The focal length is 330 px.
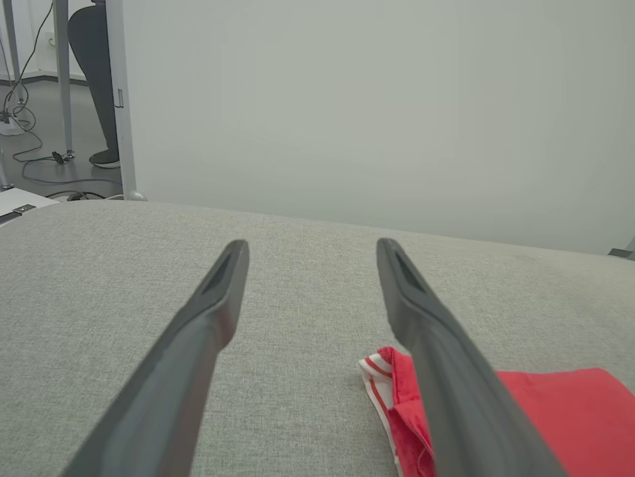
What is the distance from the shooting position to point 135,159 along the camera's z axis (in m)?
0.593

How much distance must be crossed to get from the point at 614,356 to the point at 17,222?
65.3cm

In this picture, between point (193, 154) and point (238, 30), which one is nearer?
point (238, 30)

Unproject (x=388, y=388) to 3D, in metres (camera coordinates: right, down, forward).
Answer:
(0.050, 0.105, 0.232)

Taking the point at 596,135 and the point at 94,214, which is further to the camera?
the point at 596,135

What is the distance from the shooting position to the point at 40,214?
1.182 feet

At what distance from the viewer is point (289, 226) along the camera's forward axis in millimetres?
424

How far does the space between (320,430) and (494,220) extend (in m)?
0.605

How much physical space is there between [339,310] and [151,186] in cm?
51.0

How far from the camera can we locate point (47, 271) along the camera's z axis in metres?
0.277

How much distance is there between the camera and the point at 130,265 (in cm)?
30.1

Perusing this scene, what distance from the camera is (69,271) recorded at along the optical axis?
0.921 ft

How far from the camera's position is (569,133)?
22.88 inches

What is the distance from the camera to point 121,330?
0.238 metres

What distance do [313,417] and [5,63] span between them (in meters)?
2.932

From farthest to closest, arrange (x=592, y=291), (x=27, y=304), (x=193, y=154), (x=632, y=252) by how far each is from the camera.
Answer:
(x=632, y=252) > (x=193, y=154) > (x=592, y=291) > (x=27, y=304)

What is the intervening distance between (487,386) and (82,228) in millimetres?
408

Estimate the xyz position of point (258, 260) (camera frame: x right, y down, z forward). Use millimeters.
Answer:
(-63, 22, 340)

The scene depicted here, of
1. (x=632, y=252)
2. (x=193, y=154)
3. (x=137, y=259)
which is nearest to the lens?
(x=137, y=259)

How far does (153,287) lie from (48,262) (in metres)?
0.112

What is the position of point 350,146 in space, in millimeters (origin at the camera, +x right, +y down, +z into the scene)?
(59, -168, 583)

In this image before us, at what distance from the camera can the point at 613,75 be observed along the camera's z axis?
532 millimetres
